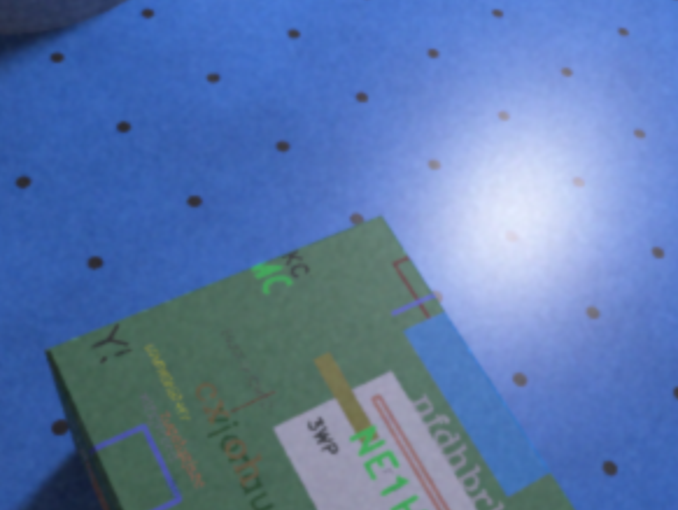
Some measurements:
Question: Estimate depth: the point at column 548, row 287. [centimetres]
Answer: 21.1

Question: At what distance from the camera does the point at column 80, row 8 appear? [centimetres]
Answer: 23.0

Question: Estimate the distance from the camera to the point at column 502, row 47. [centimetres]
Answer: 24.8

